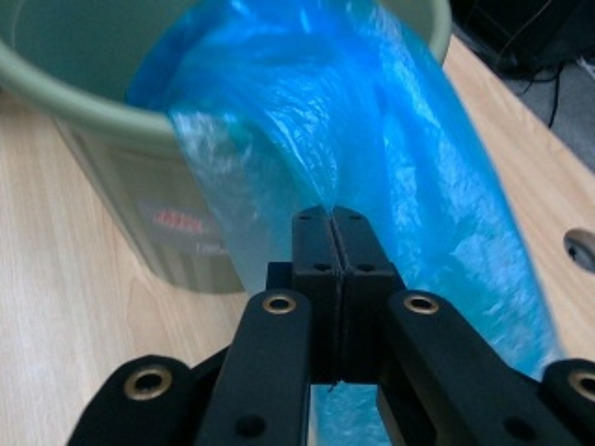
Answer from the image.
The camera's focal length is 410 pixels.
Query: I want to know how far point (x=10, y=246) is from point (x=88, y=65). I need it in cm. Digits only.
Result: 16.1
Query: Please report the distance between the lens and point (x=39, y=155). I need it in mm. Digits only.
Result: 346
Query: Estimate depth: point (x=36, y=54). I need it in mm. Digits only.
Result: 186
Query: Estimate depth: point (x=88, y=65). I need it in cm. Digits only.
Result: 22.9
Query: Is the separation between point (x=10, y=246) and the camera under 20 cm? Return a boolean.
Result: false
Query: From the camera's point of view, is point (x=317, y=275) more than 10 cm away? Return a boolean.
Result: false
